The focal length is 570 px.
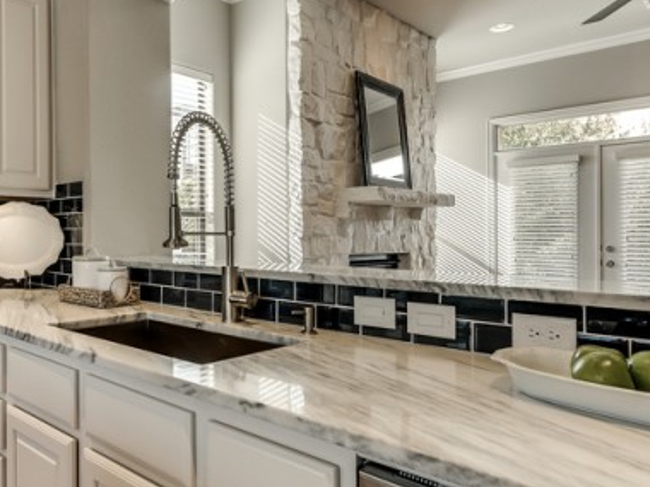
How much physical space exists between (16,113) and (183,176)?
4.26ft

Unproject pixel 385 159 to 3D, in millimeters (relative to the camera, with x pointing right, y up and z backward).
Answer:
(408, 635, -4379)

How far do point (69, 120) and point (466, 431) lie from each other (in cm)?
229

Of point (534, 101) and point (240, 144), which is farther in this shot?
point (534, 101)

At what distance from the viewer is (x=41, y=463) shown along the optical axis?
1.37m

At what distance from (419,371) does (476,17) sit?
14.0 ft

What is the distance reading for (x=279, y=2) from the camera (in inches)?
147

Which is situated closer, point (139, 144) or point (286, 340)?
point (286, 340)

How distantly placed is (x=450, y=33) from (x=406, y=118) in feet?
3.25

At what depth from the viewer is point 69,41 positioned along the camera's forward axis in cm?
243

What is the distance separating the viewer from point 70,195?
247 centimetres

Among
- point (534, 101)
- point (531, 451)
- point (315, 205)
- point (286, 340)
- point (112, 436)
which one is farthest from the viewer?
point (534, 101)

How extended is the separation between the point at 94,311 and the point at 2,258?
95 centimetres

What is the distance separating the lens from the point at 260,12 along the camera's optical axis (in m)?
3.82

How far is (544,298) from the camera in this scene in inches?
47.4

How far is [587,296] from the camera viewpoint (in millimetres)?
1162

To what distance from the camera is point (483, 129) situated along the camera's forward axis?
6.15 metres

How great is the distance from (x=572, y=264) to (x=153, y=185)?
4419 millimetres

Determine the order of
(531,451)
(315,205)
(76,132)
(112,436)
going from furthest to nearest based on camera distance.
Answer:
(315,205)
(76,132)
(112,436)
(531,451)

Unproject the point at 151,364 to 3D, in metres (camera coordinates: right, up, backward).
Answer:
(-0.36, -0.24, -1.10)

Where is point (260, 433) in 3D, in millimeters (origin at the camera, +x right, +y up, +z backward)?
(-113, -311, -929)

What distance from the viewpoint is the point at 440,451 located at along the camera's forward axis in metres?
0.74

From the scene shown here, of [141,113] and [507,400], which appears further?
[141,113]
